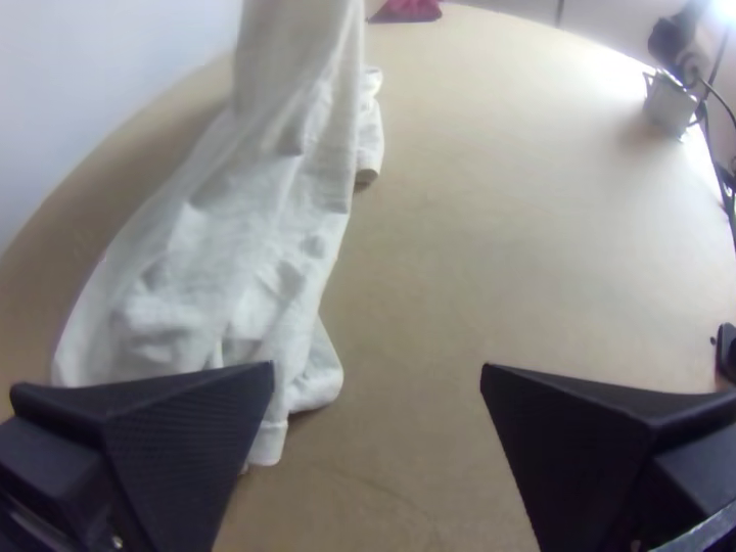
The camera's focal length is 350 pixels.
What's the depth to the t-shirt at (217, 255)? Roughly is fine.
6 inches.

Now determine: the point at (316, 217) or the point at (245, 425), which is farther from the camera?
The point at (316, 217).

Estimate, in the real 3D scene, the distance from the t-shirt at (217, 255) to the point at (638, 105). Roughly is fine.
21 inches.

